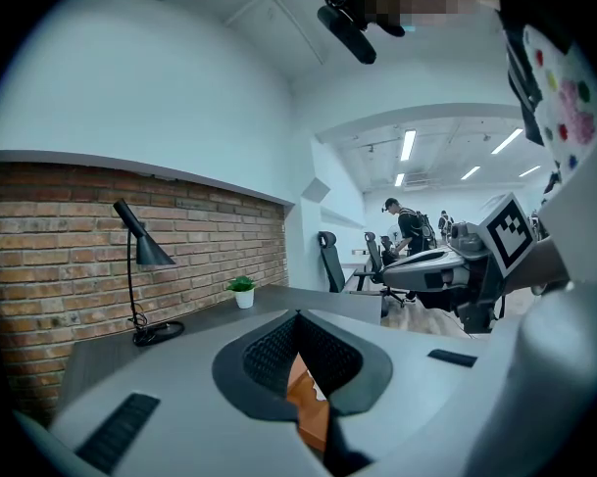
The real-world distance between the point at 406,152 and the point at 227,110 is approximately three hundred sixty-one centimetres.
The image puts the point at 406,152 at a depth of two hundred fifty-seven centimetres.
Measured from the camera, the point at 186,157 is fifty-four centimetres away.
